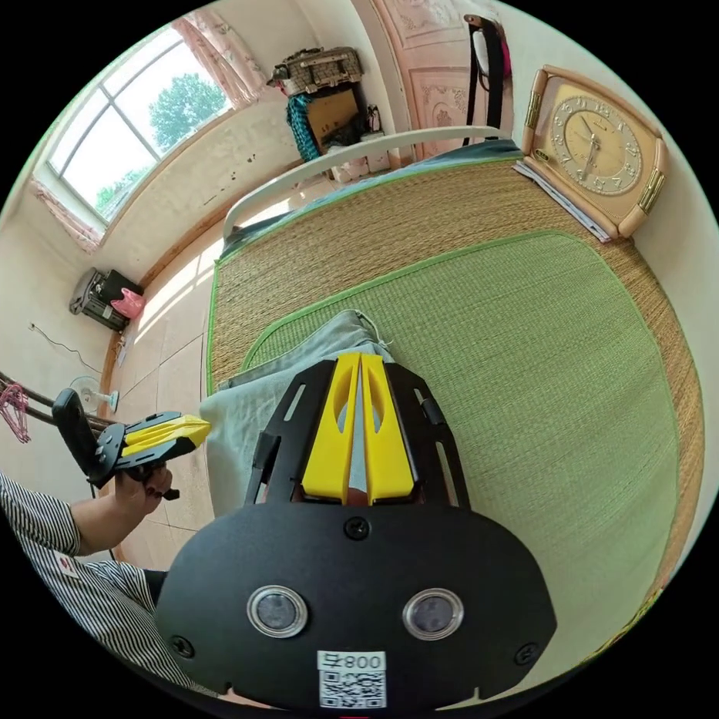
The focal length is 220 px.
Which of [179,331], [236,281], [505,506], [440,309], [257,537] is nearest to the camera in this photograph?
[257,537]

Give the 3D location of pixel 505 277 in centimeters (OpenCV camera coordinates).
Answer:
(23.6, -13.4, 29.0)

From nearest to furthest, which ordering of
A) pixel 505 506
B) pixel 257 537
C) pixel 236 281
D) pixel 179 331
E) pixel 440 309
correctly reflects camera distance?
1. pixel 257 537
2. pixel 505 506
3. pixel 440 309
4. pixel 236 281
5. pixel 179 331

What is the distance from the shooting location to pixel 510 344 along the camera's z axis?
26.0 centimetres

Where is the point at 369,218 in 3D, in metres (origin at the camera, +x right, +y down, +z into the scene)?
(0.022, -0.300, 0.405)

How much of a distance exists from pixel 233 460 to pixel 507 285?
1.643ft

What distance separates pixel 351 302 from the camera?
1.127 ft

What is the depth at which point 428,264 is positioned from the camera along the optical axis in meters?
0.33

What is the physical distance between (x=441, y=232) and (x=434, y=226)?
2.2 centimetres

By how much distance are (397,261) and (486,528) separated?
1.233 feet

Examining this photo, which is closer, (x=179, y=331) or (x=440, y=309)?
(x=440, y=309)

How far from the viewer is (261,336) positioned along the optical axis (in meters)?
0.37

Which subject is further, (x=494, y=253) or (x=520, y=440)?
(x=494, y=253)

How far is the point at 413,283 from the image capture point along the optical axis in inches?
12.90

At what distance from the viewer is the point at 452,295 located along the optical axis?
305 millimetres

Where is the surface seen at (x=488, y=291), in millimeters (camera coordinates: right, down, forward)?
(200, -105, 291)

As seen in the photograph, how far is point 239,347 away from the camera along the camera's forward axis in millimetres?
376

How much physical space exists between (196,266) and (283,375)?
2196 millimetres

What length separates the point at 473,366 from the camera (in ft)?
0.87

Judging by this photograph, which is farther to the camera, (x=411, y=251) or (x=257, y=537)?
(x=411, y=251)

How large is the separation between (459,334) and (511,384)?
0.324 ft

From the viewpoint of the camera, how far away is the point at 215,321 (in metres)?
0.42

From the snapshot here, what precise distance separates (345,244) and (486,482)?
45.8 cm
